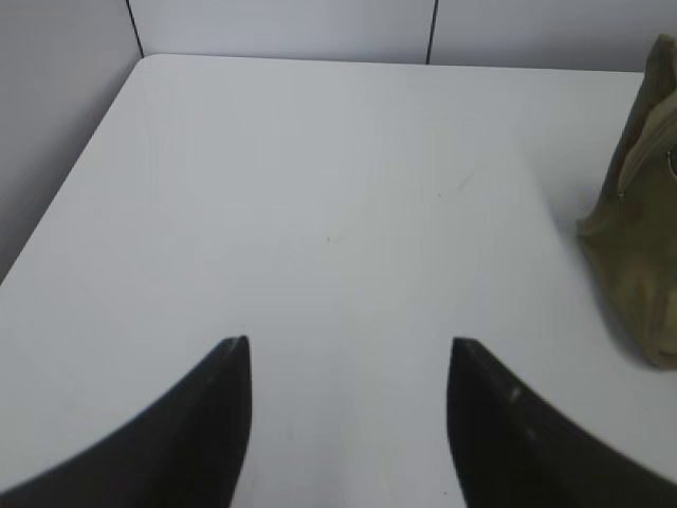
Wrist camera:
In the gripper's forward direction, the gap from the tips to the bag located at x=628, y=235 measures 29 cm.
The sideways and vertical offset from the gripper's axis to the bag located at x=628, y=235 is 23 cm to the right and 7 cm down.
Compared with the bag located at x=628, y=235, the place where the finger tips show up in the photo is lower.
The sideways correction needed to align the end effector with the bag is 23 cm to the right.
